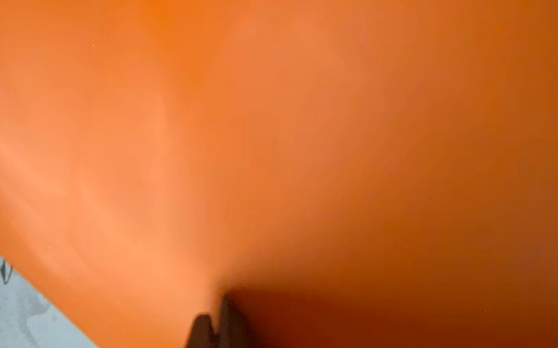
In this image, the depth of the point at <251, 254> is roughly eight centimetres.
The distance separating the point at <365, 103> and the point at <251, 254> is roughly three centimetres.
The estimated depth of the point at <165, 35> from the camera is seven centimetres.
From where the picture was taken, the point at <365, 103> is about six centimetres away.
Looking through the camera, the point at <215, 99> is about seven centimetres away.
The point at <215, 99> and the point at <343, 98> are two centimetres apart.
